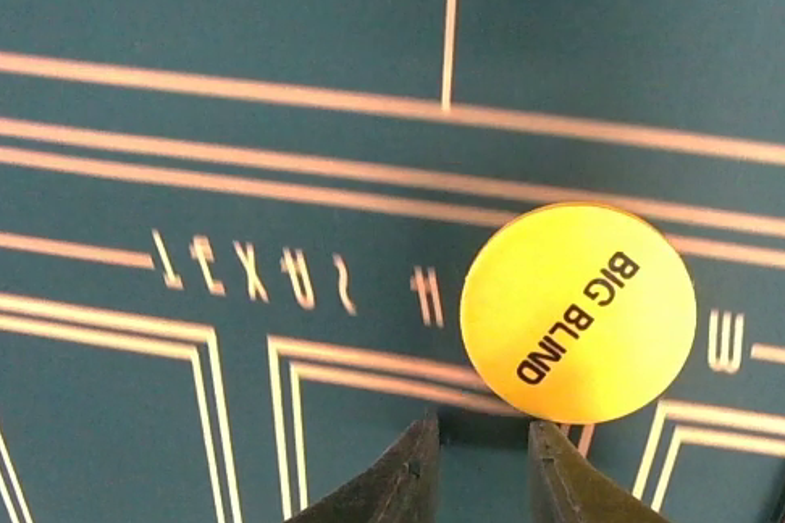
Looking at the yellow chip, how wide is it (millimeters)?
=> approx. 47 mm
How far is the yellow chip from me, looking through this camera (millimeters)?
=> approx. 126 mm
